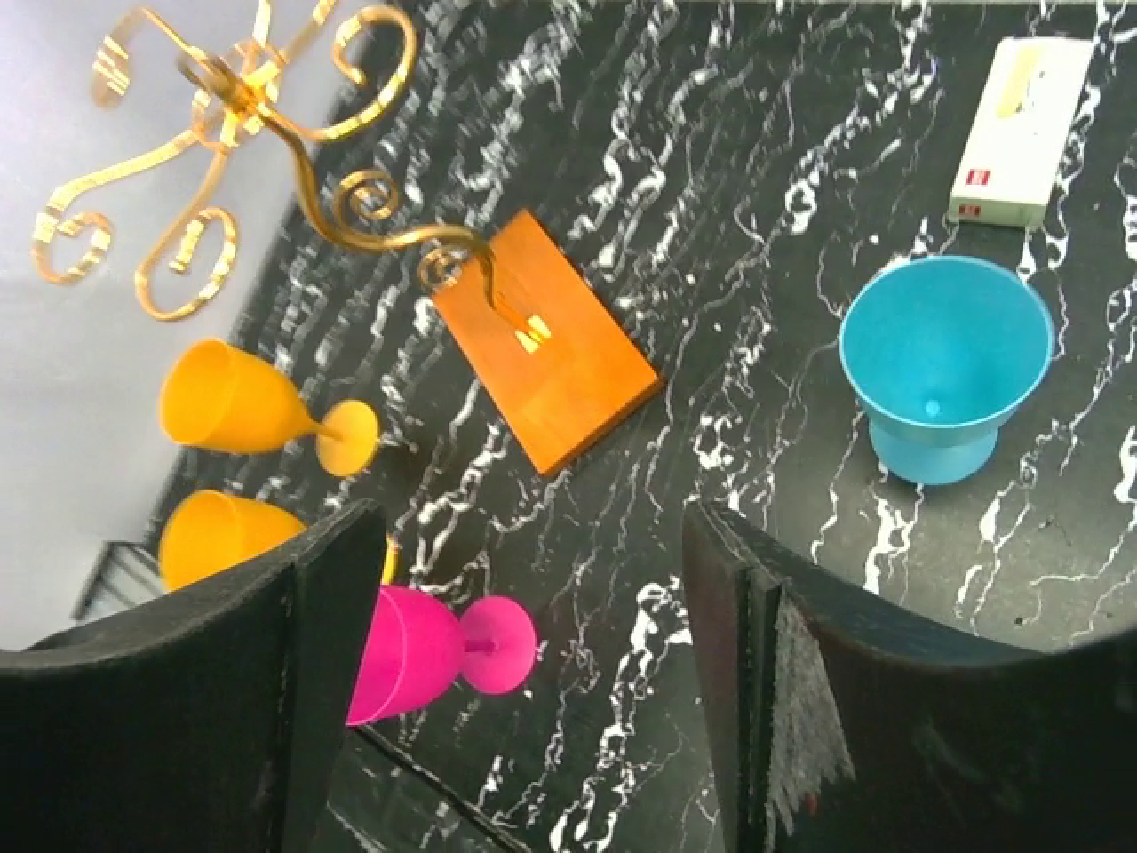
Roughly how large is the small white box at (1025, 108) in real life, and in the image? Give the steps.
Real size ≈ 11.9 cm
Opposite edges: (991, 222), (1048, 37)
Size in pixels = √((1048 - 991)² + (222 - 37)²) = 194 px
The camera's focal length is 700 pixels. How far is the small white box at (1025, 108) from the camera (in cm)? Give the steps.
Distance from the camera = focal length × real size / size in pixels = 700 × 11.9 / 194 = 42.9 cm
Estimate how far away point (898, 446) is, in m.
0.44
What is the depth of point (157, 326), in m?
0.75
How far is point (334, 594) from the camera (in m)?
0.12
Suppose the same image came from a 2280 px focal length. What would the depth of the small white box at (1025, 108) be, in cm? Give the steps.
Distance from the camera = focal length × real size / size in pixels = 2280 × 11.9 / 194 = 139.9 cm
